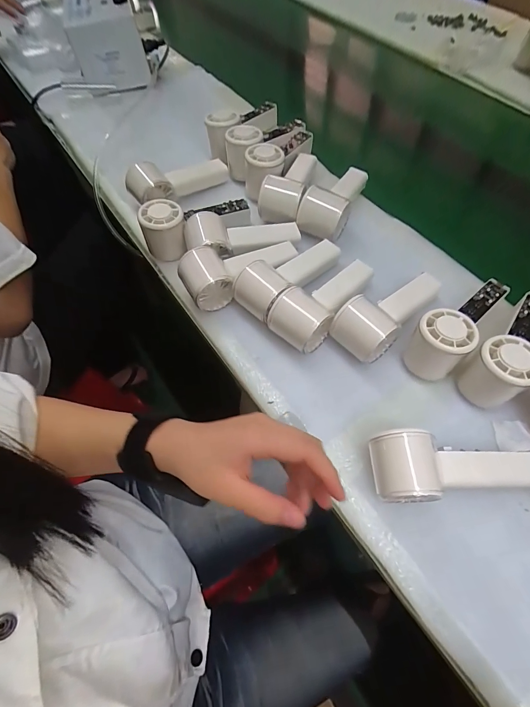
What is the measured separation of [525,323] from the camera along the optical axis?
0.360m

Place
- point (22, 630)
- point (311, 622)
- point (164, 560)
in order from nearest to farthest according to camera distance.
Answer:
point (22, 630), point (164, 560), point (311, 622)

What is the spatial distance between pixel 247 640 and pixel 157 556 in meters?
0.179

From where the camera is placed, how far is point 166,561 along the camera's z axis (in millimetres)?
318

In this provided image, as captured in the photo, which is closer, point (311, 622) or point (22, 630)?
point (22, 630)

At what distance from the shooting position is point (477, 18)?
84.6 cm

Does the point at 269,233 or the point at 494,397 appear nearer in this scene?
the point at 494,397

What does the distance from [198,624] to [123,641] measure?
6.55 inches

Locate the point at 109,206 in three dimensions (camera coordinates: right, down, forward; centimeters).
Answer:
(-24.7, -23.1, 55.8)

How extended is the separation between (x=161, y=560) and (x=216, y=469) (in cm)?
16.9

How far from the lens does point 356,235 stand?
510 millimetres

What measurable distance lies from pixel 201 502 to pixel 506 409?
325 millimetres

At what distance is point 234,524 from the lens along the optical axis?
1.229 feet

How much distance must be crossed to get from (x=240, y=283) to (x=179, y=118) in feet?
1.874

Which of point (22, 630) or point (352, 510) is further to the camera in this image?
point (352, 510)

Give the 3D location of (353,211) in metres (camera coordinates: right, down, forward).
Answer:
(0.135, -0.212, 0.521)

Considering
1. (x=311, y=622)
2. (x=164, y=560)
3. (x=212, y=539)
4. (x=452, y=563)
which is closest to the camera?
(x=452, y=563)

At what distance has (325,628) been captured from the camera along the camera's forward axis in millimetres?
422

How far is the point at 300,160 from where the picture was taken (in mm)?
554

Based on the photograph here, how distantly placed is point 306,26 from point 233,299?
1576 millimetres

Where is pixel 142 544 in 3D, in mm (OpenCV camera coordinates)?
(-126, 197, 332)

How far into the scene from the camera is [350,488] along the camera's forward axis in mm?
318

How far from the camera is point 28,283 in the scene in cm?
44.3
